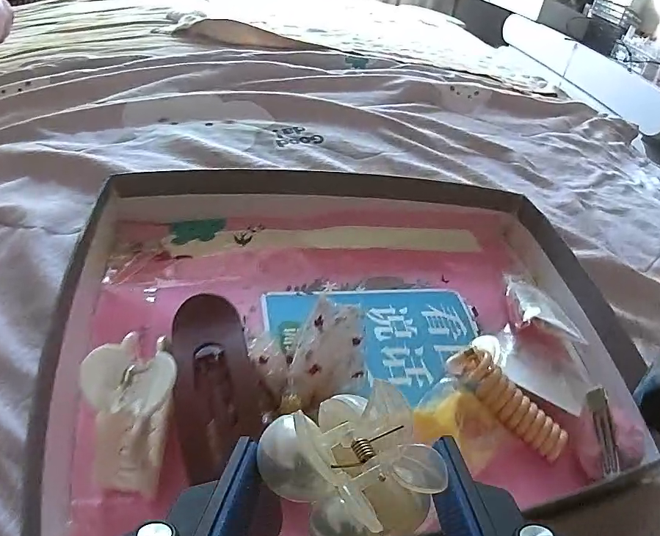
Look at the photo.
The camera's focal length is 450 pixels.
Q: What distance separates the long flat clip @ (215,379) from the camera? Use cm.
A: 16.7 cm
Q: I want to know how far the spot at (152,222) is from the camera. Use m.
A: 0.281 m
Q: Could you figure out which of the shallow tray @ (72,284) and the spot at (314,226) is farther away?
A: The spot at (314,226)
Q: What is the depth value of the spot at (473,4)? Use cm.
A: 226.9 cm
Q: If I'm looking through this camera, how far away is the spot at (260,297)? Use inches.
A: 9.7 in
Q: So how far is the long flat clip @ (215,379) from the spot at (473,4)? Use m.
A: 2.799 m
